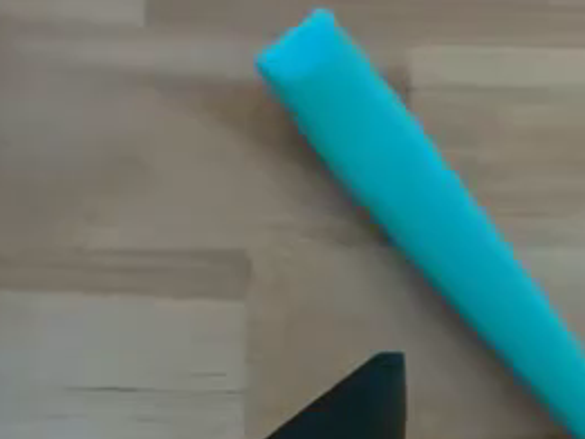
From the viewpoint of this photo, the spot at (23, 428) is 16.1cm away.
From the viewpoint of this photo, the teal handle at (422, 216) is 14.4cm away.
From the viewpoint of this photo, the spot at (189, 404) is 15.8cm away.
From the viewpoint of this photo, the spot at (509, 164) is 15.4cm away.
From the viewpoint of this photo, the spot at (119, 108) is 16.4cm away.
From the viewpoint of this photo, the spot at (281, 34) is 16.2cm away.
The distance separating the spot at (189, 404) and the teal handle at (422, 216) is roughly 6.3cm.
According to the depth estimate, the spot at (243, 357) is 15.7cm from the camera.
